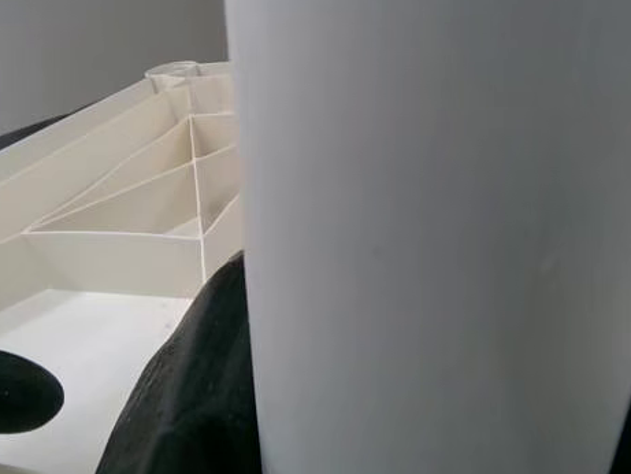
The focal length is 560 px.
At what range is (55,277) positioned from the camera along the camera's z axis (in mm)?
285

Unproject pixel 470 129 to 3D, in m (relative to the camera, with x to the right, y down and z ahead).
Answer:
(0.013, -0.009, 0.046)

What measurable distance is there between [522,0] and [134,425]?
55mm

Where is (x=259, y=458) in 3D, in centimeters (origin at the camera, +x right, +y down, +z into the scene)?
(-0.6, 2.4, 6.2)

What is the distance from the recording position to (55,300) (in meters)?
0.282

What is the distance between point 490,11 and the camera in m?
0.042

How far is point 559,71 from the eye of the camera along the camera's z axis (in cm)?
4.4

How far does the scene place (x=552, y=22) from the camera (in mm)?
42

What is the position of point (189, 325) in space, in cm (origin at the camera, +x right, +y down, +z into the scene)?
(-1.5, 1.0, 6.8)

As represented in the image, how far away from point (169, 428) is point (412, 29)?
4.4 centimetres

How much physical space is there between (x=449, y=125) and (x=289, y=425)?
0.112 feet

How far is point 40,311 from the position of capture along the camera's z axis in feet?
0.908

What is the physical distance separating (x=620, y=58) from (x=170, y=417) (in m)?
0.053

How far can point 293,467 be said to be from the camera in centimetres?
5.9

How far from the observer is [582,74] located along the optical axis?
0.044 metres

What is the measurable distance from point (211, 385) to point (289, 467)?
1.2 centimetres

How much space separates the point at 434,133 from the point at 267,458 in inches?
1.52

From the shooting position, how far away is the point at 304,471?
5.9 cm
